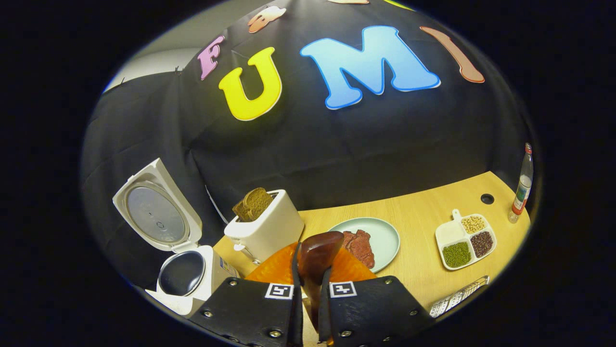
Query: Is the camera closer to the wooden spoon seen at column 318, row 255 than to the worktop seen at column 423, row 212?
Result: Yes
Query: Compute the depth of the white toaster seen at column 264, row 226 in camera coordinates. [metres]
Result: 0.320
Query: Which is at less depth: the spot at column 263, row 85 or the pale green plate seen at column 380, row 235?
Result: pale green plate seen at column 380, row 235
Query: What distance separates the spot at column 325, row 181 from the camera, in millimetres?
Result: 489
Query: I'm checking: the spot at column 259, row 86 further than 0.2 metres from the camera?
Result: Yes
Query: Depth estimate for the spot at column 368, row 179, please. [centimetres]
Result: 43.1
